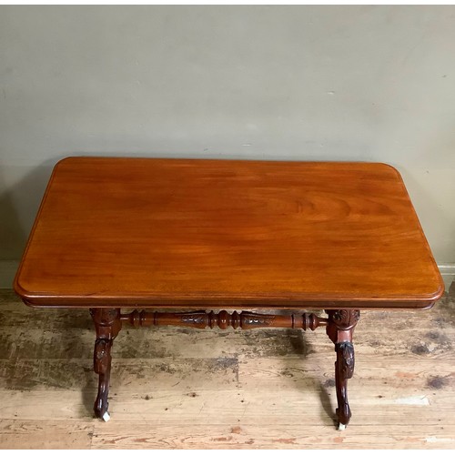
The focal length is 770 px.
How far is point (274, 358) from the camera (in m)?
2.465
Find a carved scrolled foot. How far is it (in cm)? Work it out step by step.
Location: (343, 357)
Opposite edges: (342, 309), (343, 429)
Apparent size = sqrt((343 - 342)^2 + (429 - 309)^2) = 120 px
True size: about 35.1 cm
Distance = focal length * true size / apparent size = 770 * 35.1 / 120 = 225.2 cm
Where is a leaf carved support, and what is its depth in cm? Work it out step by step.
Location: (224, 320)
Opposite edges: (120, 317), (328, 320)
Apparent size = sqrt((328 - 120)^2 + (320 - 317)^2) = 208 px
True size: about 61.5 cm
Distance = focal length * true size / apparent size = 770 * 61.5 / 208 = 227.7 cm
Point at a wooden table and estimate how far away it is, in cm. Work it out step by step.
Location: (226, 248)
Opposite edges: (29, 245), (429, 252)
Apparent size = sqrt((429 - 29)^2 + (252 - 245)^2) = 400 px
True size: about 105.8 cm
Distance = focal length * true size / apparent size = 770 * 105.8 / 400 = 203.7 cm
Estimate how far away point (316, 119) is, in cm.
222.8
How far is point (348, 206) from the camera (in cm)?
213.0
